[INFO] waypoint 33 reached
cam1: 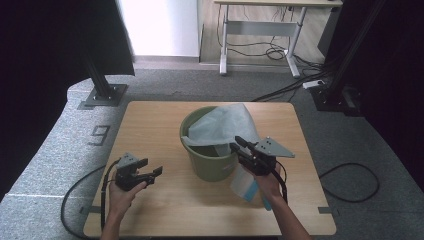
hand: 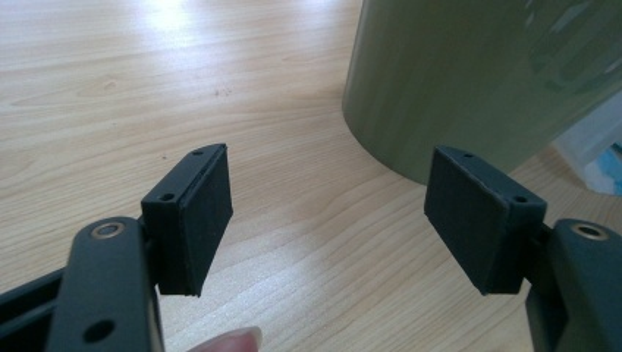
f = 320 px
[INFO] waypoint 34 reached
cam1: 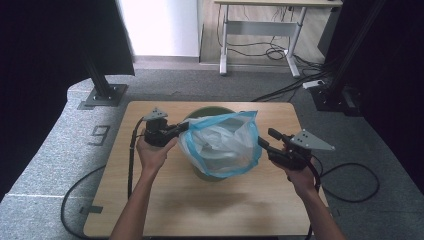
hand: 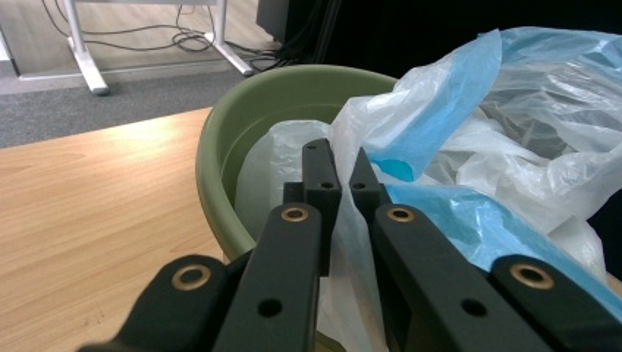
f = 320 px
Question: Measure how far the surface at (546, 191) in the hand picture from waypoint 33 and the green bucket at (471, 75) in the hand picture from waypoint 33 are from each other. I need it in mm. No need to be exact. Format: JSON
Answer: {"estimate_mm": 166}

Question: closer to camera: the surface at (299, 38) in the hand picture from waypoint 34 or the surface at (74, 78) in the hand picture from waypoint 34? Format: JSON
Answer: {"estimate": "surface at (74, 78) in the hand picture from waypoint 34"}

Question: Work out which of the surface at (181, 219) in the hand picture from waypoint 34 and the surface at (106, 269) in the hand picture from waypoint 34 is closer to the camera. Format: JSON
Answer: {"estimate": "surface at (106, 269) in the hand picture from waypoint 34"}

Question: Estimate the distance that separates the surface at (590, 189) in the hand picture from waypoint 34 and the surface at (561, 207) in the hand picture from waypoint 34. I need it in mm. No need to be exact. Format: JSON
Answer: {"estimate_mm": 22}

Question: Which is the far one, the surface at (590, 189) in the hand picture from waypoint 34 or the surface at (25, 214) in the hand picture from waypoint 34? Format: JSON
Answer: {"estimate": "surface at (25, 214) in the hand picture from waypoint 34"}

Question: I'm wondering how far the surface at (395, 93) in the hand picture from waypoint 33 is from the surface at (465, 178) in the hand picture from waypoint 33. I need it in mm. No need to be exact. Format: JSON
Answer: {"estimate_mm": 133}

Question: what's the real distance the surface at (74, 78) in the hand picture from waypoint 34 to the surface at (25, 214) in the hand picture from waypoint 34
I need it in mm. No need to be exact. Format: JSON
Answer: {"estimate_mm": 1454}

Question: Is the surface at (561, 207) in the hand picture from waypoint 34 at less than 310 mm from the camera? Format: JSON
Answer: {"estimate": true}

